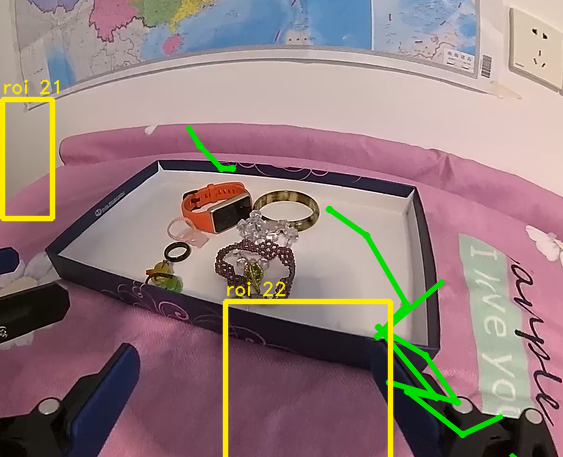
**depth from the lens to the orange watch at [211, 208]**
9.5 inches.

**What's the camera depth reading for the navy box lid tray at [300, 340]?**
5.8 inches.

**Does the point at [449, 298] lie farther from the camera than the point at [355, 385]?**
Yes.

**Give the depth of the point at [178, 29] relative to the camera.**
13.2 inches.

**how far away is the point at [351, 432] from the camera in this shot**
4.6 inches.

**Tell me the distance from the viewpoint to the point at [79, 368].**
5.5 inches.

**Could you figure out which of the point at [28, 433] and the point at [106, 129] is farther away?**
The point at [106, 129].

